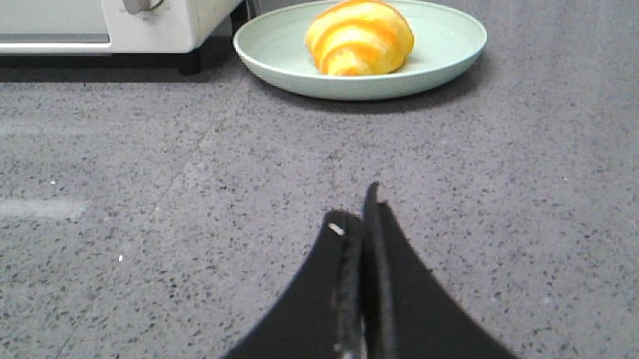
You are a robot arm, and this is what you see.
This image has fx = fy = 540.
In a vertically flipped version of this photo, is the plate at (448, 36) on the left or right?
Right.
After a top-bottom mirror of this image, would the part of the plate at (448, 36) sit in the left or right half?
Right.
